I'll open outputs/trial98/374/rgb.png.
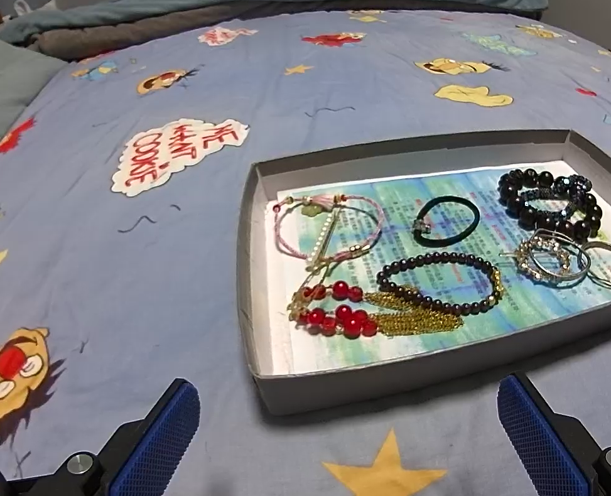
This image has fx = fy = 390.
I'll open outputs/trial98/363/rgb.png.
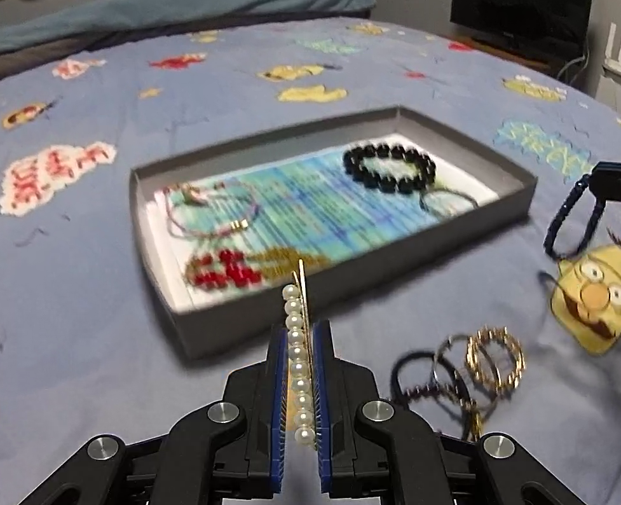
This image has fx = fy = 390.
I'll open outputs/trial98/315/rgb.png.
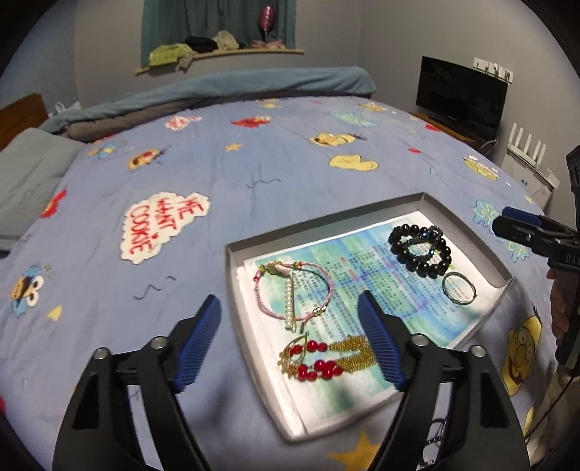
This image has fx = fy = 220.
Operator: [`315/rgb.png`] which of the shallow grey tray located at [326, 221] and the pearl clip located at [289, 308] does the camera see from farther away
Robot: The shallow grey tray.
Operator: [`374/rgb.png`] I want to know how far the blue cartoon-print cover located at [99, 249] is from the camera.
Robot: 11.4 inches.
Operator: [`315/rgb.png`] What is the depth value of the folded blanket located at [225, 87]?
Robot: 33.1 inches.
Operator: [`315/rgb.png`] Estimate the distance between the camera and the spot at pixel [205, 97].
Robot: 32.5 inches.
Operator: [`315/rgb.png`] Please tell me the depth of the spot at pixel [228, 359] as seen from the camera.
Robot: 6.7 inches.
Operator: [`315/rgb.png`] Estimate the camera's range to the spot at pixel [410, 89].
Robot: 55.4 inches.
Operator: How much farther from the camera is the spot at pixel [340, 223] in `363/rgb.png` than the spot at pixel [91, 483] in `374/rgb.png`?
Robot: 9.2 inches.
